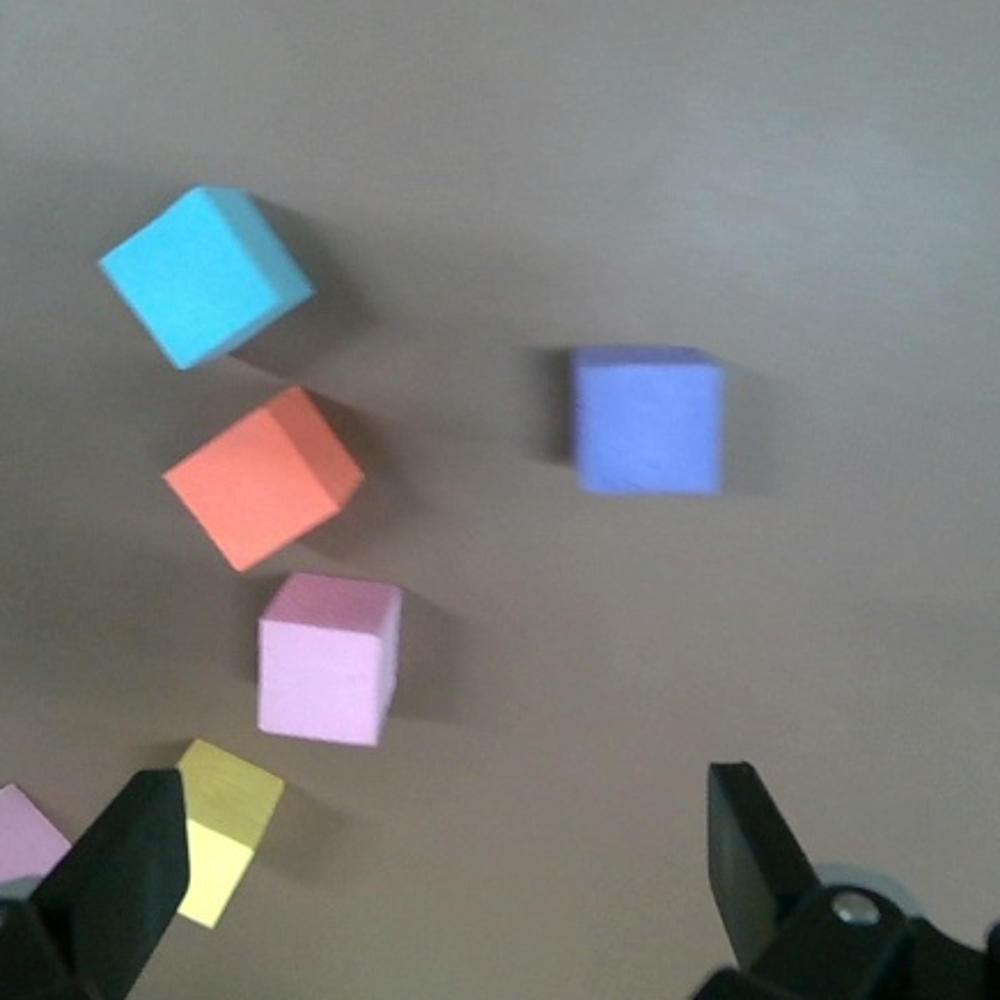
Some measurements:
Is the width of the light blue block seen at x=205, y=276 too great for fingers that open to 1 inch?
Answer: yes
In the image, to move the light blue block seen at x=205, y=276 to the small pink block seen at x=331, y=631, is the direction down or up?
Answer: down
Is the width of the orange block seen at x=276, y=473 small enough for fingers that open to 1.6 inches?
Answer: no
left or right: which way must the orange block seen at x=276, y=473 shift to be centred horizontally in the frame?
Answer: right
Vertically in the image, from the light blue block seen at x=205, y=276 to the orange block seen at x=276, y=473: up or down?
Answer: down
